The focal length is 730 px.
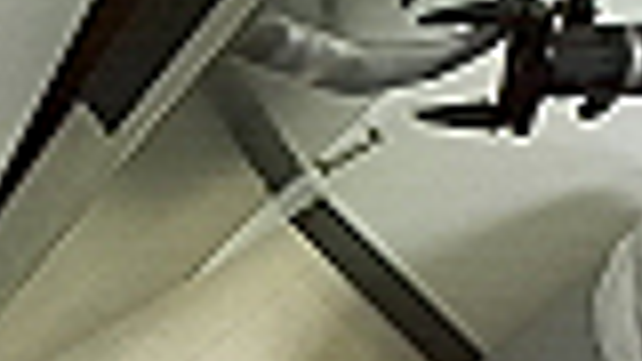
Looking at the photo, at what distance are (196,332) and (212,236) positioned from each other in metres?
0.310

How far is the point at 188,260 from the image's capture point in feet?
3.527

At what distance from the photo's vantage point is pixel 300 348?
1434 mm

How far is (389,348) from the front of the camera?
5.287 ft

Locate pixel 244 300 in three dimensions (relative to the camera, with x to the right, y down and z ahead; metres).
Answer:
(-0.151, 0.236, 1.426)

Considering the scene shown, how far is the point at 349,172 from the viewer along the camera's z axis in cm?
159.5

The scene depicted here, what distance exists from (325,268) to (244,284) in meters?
0.268

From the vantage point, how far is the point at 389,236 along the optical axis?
5.277ft

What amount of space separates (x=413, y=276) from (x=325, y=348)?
268 mm

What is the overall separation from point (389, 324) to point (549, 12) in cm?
111.9

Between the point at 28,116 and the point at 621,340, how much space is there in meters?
0.844

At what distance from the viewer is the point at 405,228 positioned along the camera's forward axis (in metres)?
1.591

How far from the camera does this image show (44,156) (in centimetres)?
40.9

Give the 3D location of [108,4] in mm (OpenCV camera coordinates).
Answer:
(-106, -88, 350)

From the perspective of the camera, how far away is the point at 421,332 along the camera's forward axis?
1632 mm

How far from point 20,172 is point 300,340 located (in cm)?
109.2

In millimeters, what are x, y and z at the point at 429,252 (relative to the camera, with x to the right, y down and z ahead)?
(226, 153, 1588)

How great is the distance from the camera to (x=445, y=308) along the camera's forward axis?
5.274ft
